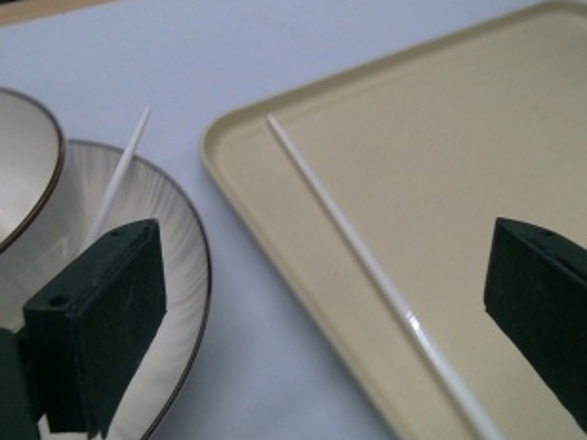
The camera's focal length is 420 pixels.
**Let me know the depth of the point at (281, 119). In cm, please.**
27

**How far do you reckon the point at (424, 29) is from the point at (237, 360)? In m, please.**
0.31

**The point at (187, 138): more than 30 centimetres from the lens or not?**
nope

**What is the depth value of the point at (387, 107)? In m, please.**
0.28

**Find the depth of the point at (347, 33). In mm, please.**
344

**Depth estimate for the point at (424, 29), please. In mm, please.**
352

